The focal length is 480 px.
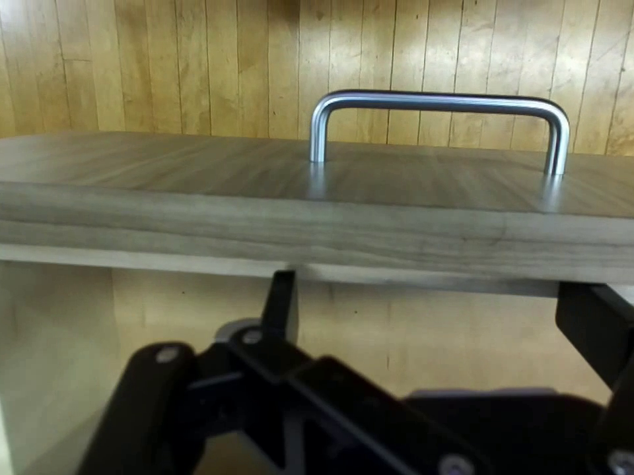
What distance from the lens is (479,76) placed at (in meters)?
0.877

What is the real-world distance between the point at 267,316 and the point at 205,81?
895 millimetres

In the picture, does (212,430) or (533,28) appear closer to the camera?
(212,430)

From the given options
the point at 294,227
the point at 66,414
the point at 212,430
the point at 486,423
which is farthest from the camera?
the point at 66,414

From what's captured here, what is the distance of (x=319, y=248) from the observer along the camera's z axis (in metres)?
0.145

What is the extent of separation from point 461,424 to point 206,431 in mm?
62

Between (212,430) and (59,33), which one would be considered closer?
(212,430)

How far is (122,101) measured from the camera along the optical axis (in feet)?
3.186

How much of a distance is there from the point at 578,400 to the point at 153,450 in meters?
0.080

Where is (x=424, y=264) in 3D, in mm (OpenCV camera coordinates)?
(32, 8, 142)

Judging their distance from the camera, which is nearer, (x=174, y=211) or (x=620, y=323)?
(x=620, y=323)

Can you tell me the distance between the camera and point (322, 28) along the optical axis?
2.915ft

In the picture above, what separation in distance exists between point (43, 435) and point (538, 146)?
90.1 centimetres

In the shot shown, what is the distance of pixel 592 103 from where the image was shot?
34.09 inches

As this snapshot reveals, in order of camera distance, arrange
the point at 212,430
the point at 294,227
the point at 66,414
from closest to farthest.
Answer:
the point at 212,430, the point at 294,227, the point at 66,414

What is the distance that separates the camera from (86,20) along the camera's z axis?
36.91 inches

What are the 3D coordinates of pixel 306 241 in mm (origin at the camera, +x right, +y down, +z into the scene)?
(-3, 1, 145)

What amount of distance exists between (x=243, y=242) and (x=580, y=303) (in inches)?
4.04

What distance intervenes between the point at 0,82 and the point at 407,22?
807mm

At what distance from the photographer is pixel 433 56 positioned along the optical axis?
877 mm

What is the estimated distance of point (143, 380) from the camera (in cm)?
10.1

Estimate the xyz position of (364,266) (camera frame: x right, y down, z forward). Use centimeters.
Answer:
(1.4, 0.9, 14.5)

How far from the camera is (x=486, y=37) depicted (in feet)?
2.816
